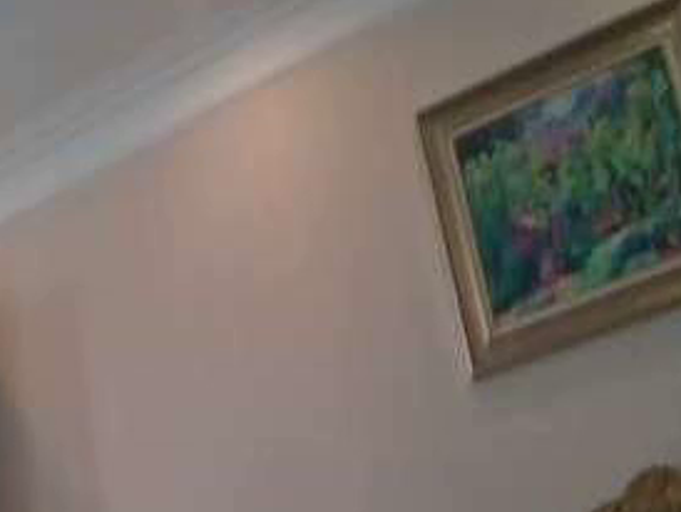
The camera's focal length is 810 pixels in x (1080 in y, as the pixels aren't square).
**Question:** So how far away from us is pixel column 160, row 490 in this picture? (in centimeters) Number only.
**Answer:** 258.8

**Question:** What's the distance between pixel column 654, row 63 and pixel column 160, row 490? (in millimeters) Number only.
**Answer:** 1771

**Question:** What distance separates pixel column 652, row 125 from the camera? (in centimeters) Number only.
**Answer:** 247.0

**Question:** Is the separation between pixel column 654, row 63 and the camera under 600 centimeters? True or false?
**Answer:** true

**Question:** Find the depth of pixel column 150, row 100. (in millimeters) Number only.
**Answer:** 2886

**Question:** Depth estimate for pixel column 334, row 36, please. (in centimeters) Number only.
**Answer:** 278.3

